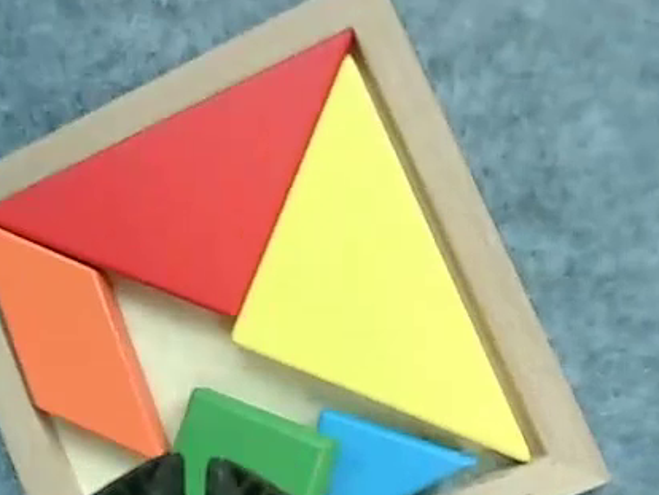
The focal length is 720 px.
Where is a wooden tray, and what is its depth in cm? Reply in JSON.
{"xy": [432, 150], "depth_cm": 15.5}
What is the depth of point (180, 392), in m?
0.170
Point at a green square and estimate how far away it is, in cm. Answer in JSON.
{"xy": [258, 444], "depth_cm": 15.6}
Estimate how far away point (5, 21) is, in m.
0.183
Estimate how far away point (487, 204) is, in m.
0.161
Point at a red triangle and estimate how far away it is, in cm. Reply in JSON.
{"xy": [171, 180], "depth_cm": 16.4}
